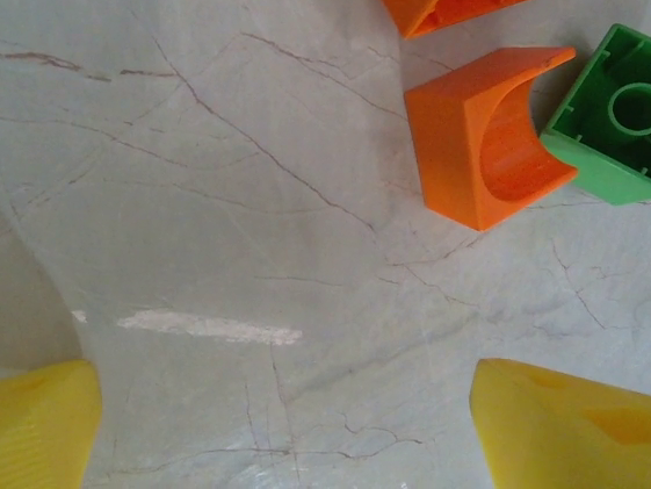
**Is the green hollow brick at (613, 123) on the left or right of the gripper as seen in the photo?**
right

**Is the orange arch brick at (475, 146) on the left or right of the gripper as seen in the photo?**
right

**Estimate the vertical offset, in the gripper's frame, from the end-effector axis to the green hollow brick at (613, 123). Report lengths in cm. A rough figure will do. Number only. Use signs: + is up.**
+4

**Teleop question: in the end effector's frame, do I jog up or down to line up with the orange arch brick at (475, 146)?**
up

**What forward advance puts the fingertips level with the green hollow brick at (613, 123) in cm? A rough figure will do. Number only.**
4

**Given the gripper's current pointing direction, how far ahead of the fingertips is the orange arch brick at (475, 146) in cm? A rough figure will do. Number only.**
2

